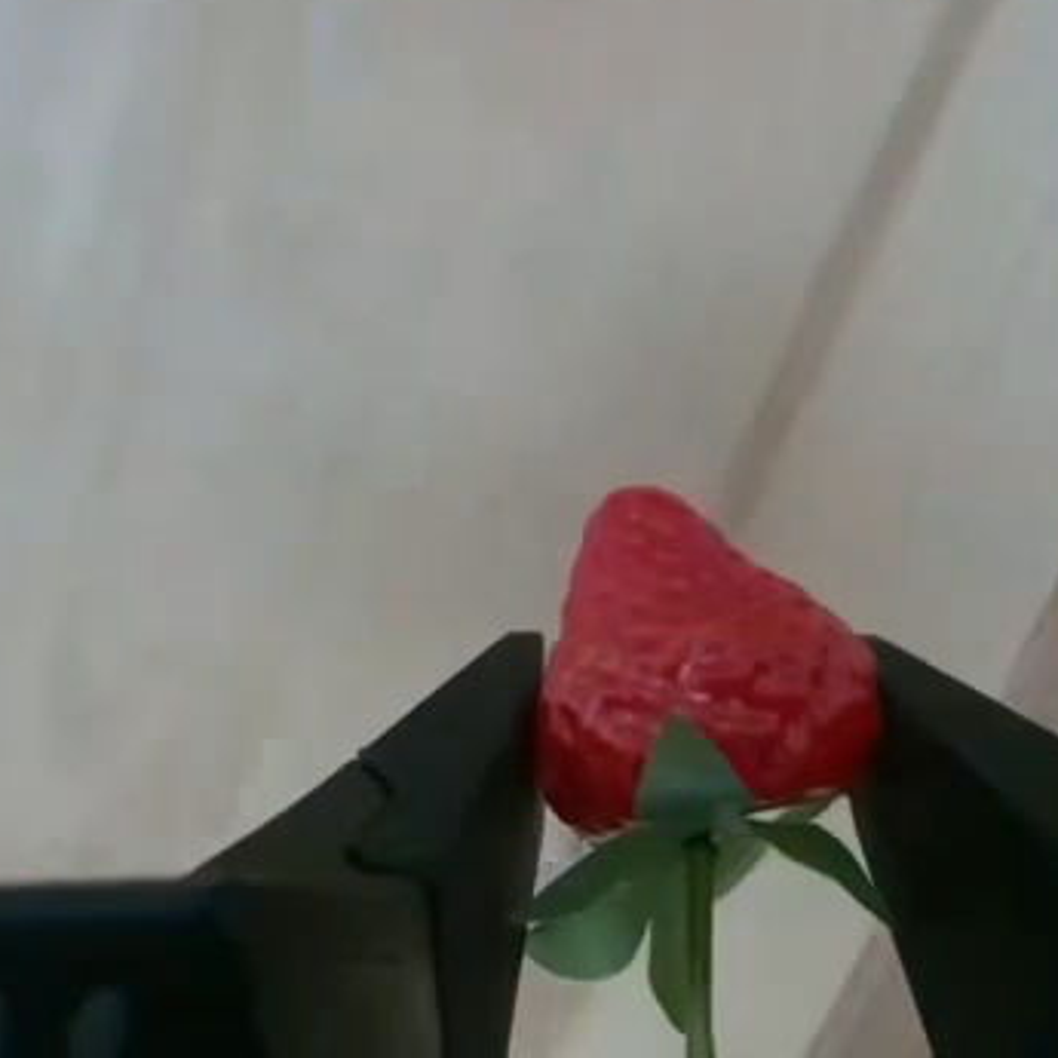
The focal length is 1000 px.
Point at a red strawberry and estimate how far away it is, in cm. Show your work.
Pixel: (700, 639)
Opposite edges: (550, 660), (872, 660)
Span in pixels = 872 - 550 = 322 px
True span ≈ 3.0 cm
Depth = focal length * true span / span in pixels = 1000 * 3.0 / 322 = 9.3 cm
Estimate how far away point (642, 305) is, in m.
0.13
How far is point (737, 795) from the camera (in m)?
0.09
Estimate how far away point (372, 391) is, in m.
0.14
